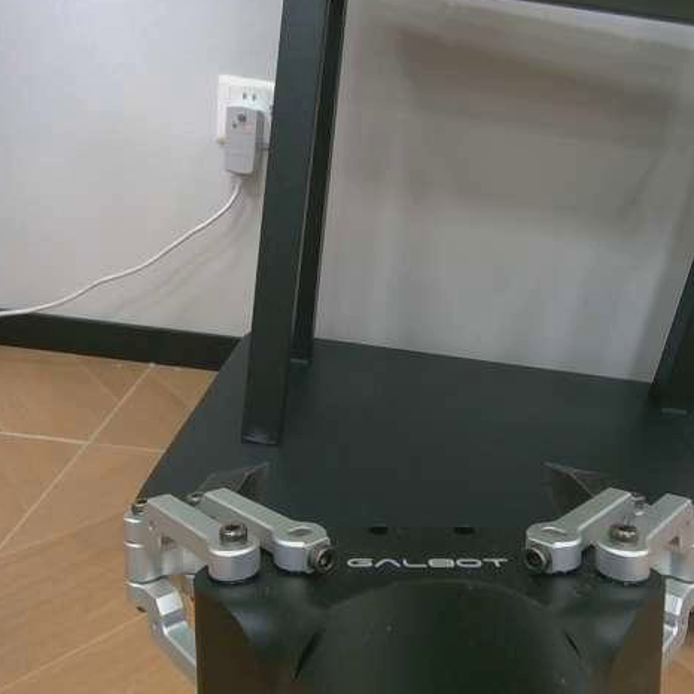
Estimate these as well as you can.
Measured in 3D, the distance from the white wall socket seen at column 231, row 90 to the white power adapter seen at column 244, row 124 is fifty-seven millimetres.
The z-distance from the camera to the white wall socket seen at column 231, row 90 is seven hundred seventy-three millimetres.
